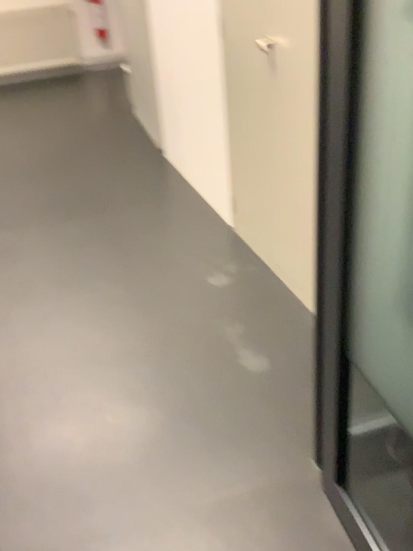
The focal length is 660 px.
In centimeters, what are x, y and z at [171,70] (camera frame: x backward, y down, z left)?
(-419, -128, 22)

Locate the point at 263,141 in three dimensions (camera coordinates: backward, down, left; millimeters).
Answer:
(-2869, -576, -246)

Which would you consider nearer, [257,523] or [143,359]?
[257,523]

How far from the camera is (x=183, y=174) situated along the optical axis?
14.1 feet

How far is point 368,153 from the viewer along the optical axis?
124 centimetres

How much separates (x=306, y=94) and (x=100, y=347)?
3.97 feet

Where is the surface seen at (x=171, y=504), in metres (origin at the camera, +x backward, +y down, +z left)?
(-1.83, 0.65, 0.10)

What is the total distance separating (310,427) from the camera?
81.4 inches

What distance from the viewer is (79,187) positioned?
4295 mm

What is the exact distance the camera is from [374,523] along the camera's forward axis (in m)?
1.68

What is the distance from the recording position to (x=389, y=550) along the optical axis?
159 centimetres

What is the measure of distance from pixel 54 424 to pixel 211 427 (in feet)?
1.74

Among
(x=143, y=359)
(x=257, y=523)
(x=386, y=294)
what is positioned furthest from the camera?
(x=143, y=359)

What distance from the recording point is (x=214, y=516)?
1.78 meters

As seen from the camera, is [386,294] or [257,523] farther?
[257,523]

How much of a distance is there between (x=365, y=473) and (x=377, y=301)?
728 millimetres

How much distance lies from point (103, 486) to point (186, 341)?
78 cm

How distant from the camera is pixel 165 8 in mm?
4050

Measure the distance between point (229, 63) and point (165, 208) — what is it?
989mm

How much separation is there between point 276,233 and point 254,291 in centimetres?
28

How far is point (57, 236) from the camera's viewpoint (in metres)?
3.60

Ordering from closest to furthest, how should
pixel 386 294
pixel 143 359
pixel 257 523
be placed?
pixel 386 294 → pixel 257 523 → pixel 143 359
